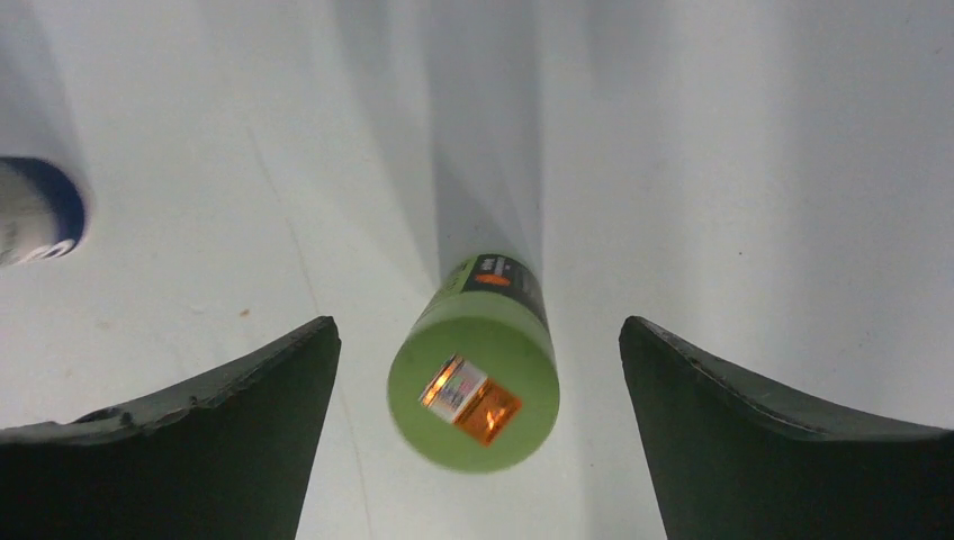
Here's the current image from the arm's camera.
the white bottle at pixel (41, 201) offset from the fingertips along pointing direction:
8.1 cm.
sideways move to the white bottle at pixel (41, 201):
Left by 20.0 cm.
the green bottle at pixel (471, 379) left/right from fingers:
Left by 0.2 cm.
